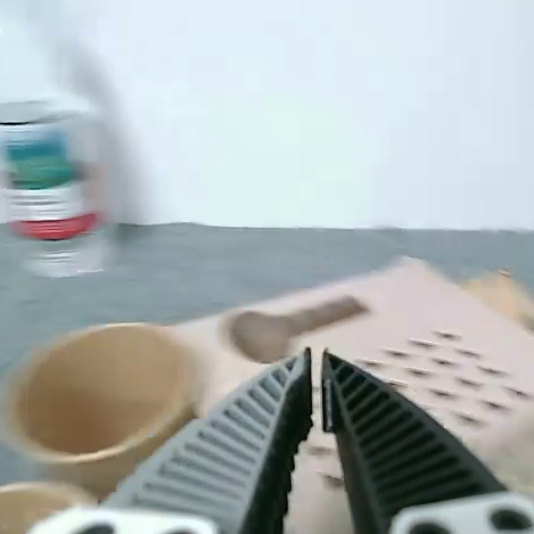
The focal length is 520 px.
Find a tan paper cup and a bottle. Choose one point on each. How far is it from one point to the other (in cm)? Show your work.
Tan paper cup: pixel (100, 397), depth ≈ 22.3 cm
Bottle: pixel (42, 125), depth ≈ 32.9 cm
Offset across the image ≈ 16.9 cm
Depth offset = 32.9 − 22.3 = 10.6 cm
Distance = √(offset across the image² + depth offset²) = √(16.9² + 10.6²) = 19.9 cm
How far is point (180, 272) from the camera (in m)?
0.373
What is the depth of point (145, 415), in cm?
24.0
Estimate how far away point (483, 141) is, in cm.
43.6
